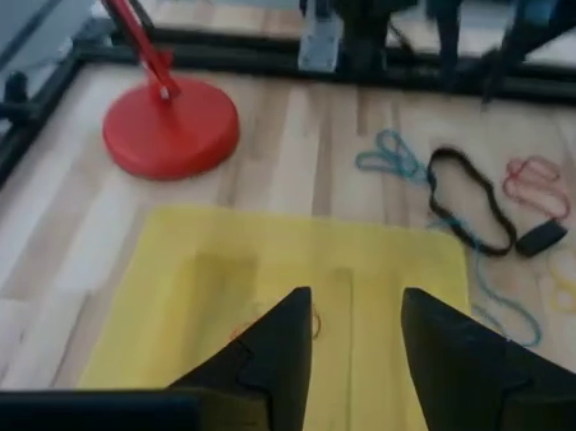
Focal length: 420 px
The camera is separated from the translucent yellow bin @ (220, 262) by 38.1 centimeters.
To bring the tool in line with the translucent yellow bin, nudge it left.
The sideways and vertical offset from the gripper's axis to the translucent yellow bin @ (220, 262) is 10.4 centimeters to the left and 10.0 centimeters down.
